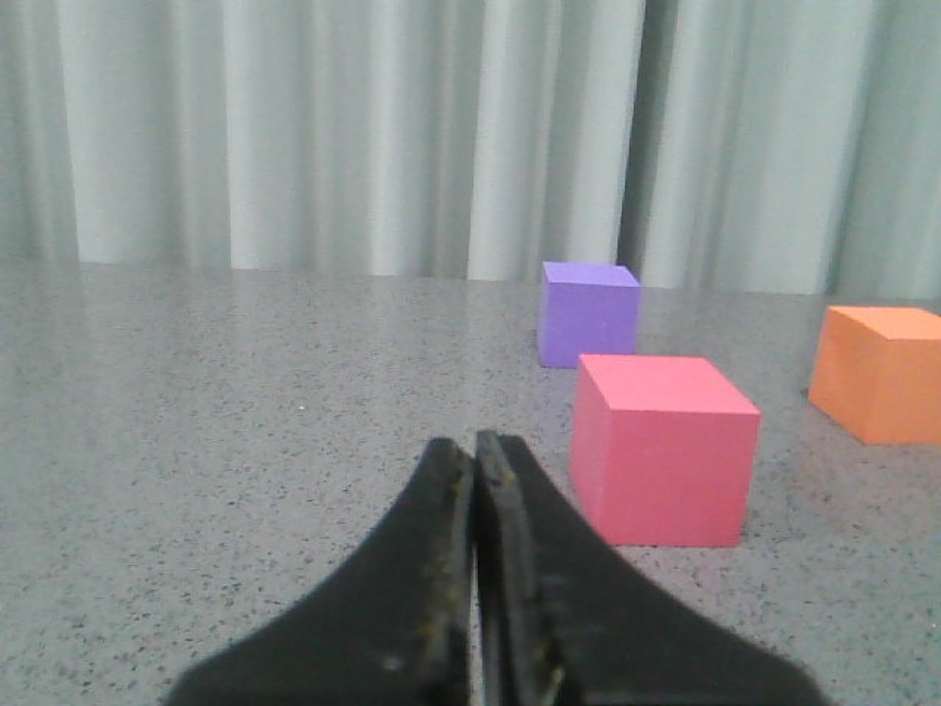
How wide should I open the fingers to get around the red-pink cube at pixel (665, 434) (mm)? 81 mm
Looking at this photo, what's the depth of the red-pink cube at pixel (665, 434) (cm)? 28.5 cm
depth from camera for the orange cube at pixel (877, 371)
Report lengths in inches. 15.5 in
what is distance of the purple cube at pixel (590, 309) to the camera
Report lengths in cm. 47.8 cm
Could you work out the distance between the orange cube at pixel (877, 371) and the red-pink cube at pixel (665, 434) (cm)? 18.1 cm
